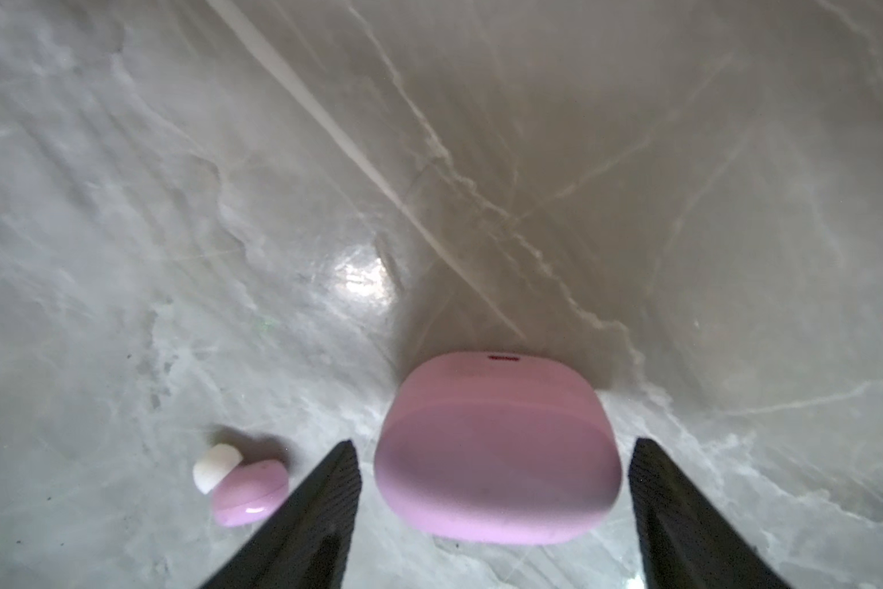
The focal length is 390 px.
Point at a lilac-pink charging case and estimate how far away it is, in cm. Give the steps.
Location: (496, 449)
Endpoints: (379, 438), (618, 456)
Span in the image = √((618 - 379)² + (456 - 438)²) = 240 px
Actual span ≈ 5.5 cm
Distance = focal length × actual span / span in the image = 390 × 5.5 / 240 = 8.9 cm
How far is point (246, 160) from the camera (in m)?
0.095
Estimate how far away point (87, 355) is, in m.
0.113
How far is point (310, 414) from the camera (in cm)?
11.8
